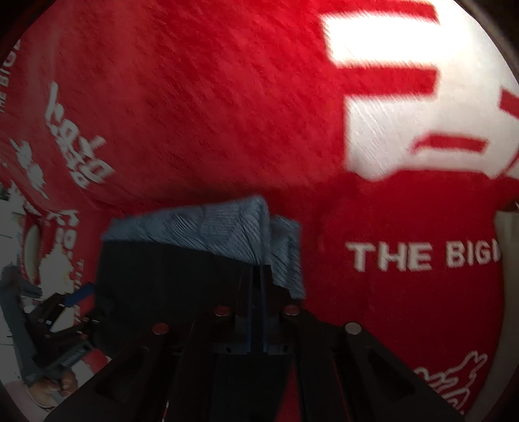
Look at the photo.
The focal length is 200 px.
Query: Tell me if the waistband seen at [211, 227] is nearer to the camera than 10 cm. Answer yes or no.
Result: No.
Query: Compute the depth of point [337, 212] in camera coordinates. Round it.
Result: I'd say 18 cm.
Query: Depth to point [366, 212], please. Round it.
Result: It's 17 cm away.
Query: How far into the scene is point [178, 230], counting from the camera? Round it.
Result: Estimated at 17 cm.
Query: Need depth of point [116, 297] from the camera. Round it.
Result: Roughly 18 cm.
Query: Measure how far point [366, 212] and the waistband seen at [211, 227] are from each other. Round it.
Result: About 15 cm.
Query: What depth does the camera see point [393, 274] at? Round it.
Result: It's 15 cm away.
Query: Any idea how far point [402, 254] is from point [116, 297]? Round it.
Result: ~31 cm
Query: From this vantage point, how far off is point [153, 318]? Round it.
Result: Roughly 17 cm from the viewpoint.
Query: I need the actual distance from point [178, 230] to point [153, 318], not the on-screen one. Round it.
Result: Straight line: 10 cm.
